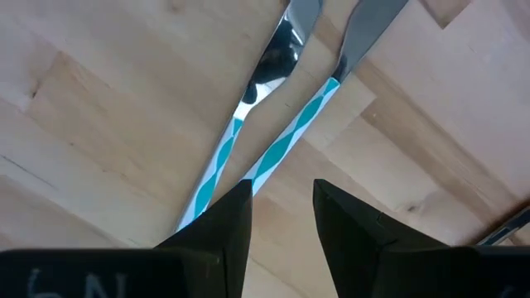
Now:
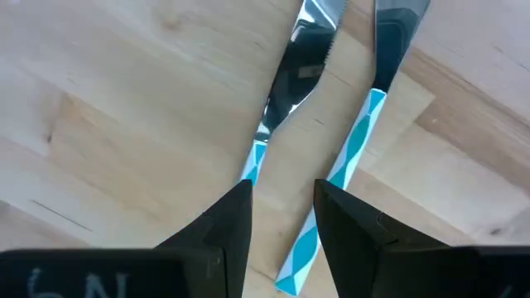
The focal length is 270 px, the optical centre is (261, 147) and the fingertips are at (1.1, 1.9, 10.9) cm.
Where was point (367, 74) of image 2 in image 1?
[328, 70]
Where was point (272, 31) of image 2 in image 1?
[257, 27]
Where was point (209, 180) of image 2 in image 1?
[188, 147]
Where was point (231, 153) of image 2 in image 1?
[209, 125]
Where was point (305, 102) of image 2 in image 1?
[279, 87]
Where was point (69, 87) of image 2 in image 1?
[65, 47]
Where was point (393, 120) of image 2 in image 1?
[344, 110]
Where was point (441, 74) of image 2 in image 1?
[382, 80]
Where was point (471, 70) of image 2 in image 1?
[403, 80]
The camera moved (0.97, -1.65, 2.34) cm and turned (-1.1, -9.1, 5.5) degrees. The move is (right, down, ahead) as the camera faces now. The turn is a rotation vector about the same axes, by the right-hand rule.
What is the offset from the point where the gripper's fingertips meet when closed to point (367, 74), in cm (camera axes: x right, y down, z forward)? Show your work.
Match in image 1: (328, 70)
Lens distortion: small
With the camera's turn undone = (328, 70) rotated by (1.1, 9.1, -5.5) degrees = (368, 52)
Shift in y = 52 - 74 = -22 px
Pixels from centre = 52 - 147 = -95 px
Depth = (focal length * move down - pixels from centre * move ahead) / shift = (270 * (-1.65) - (-95) * 2.34) / (-22) = (-445.5 - (-222.3)) / (-22) = -223.2 / (-22) = 10.1 cm
Right of the camera = (x - centre x) * depth / focal length = (367 - 261) * 10.1 / 270 = 4.0 cm
Down from the camera = (y - centre y) * depth / focal length = (74 - 147) * 10.1 / 270 = -2.7 cm
Offset = (right, down, depth) - fingertips = (4.0, -2.7, 10.1) - (1.1, 1.9, 10.9) = (2.9, -4.6, -0.8) cm
Would closing now pinch that exact spot? no
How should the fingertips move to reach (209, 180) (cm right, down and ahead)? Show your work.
Match in image 1: (188, 147)
Lens distortion: small
With the camera's turn undone = (188, 147) rotated by (1.1, 9.1, -5.5) degrees = (232, 147)
Shift in y = 147 - 180 = -33 px
Pixels from centre = 147 - 147 = 0 px
Depth = (focal length * move down - pixels from centre * move ahead) / shift = (270 * (-1.65) - 0 * 2.34) / (-33) = (-445.5 - 0) / (-33) = -445.5 / (-33) = 13.5 cm
Right of the camera = (x - centre x) * depth / focal length = (209 - 261) * 13.5 / 270 = -2.6 cm
Down from the camera = (y - centre y) * depth / focal length = (180 - 147) * 13.5 / 270 = 1.6 cm
Offset = (right, down, depth) - fingertips = (-2.6, 1.6, 13.5) - (1.1, 1.9, 10.9) = (-3.7, -0.3, 2.6) cm
Would closing now pinch that exact spot? no
